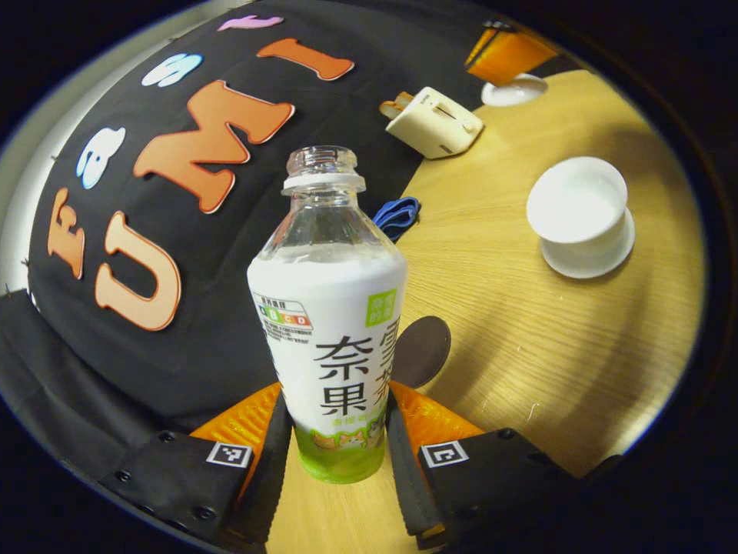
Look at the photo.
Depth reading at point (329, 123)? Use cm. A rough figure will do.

46 centimetres.

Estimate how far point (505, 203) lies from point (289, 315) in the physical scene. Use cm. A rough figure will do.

30 centimetres.

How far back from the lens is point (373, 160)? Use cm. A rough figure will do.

52 centimetres.

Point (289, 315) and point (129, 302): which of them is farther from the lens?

Point (129, 302).

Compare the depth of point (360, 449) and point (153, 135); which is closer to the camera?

Point (360, 449).

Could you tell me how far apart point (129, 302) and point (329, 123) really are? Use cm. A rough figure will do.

69 centimetres.

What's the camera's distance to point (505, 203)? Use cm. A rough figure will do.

26 centimetres.

